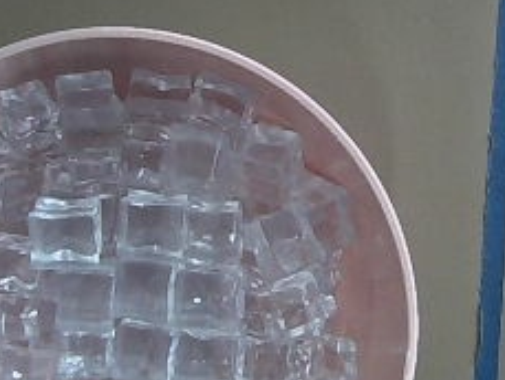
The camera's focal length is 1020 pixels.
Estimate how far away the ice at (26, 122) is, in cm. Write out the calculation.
True size ≈ 2.6 cm
Opposite edges: (26, 82), (26, 151)
Apparent size = 151 - 82 = 69 px
Depth = focal length * true size / apparent size = 1020 * 2.6 / 69 = 38.4 cm
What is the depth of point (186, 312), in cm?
38.7
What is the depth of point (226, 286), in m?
0.39
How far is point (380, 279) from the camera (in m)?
0.38
